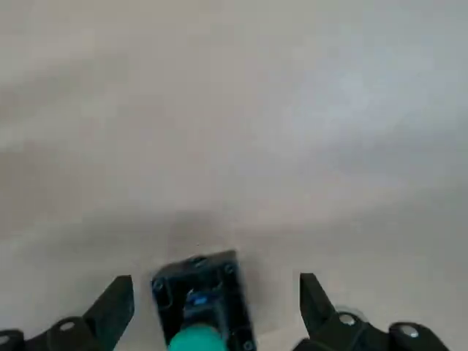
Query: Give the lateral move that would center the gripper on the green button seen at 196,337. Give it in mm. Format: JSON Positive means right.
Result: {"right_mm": -18}
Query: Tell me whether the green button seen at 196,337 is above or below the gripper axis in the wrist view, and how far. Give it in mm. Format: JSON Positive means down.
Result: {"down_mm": 59}
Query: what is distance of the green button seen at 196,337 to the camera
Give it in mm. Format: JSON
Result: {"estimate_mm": 192}
